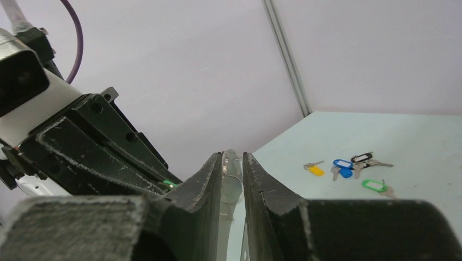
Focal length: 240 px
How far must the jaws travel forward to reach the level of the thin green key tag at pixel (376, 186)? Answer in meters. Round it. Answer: Around 0.12 m.
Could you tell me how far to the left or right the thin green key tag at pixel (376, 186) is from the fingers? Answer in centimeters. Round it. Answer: 28 cm right.
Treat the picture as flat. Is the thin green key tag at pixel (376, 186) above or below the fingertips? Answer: Below.
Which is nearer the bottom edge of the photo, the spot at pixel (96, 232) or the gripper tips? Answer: The spot at pixel (96, 232).
